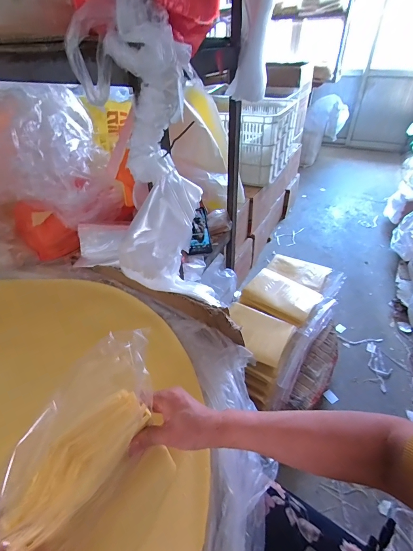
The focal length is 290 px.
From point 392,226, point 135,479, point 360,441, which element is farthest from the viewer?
point 392,226

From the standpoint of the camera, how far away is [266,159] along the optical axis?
4.319ft

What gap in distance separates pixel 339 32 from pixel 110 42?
2412mm

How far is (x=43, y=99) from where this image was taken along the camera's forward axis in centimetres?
70.6

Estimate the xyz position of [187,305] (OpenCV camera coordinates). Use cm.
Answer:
(-4.1, 6.4, 61.2)

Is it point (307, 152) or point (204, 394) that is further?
point (307, 152)

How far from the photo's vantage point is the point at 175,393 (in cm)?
36.1

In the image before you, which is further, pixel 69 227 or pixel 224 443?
pixel 69 227

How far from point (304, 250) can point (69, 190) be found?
139.0 cm

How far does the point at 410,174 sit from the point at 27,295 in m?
2.17

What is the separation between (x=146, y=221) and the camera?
1.561 feet

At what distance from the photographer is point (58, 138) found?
0.71 meters

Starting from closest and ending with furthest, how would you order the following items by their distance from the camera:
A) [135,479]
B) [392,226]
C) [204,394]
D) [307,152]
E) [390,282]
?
[135,479], [204,394], [390,282], [392,226], [307,152]

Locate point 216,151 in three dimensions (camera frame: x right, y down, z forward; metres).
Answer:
(0.034, -0.405, 0.943)

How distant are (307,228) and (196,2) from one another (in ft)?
5.31

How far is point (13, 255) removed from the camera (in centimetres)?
73.8

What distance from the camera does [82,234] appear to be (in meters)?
0.75

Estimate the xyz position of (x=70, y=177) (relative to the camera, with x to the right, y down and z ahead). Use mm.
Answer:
(-336, -241, 712)

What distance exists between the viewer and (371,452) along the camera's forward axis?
300mm

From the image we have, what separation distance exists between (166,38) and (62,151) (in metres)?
0.47

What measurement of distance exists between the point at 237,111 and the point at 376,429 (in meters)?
0.71

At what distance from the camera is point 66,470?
0.28 metres

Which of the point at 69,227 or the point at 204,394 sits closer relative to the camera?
the point at 204,394
